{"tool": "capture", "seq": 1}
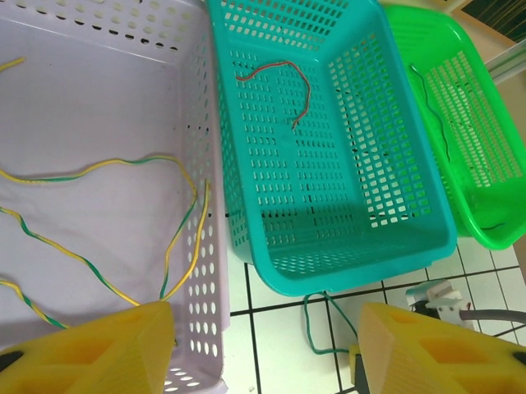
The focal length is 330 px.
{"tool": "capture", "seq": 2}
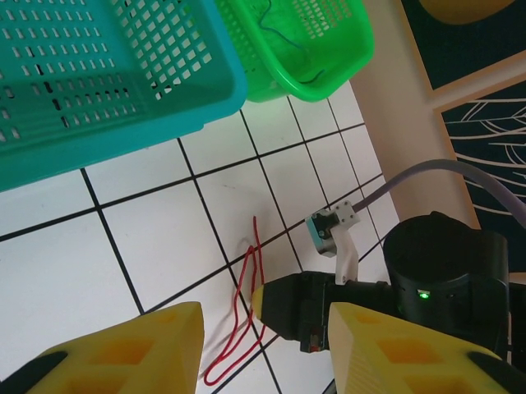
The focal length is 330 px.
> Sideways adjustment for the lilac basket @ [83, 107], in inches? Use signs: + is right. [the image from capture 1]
-6.6
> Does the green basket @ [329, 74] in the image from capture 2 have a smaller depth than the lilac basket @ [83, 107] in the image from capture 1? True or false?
False.
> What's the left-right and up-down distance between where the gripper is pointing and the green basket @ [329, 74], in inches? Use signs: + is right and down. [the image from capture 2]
3.2, -1.3
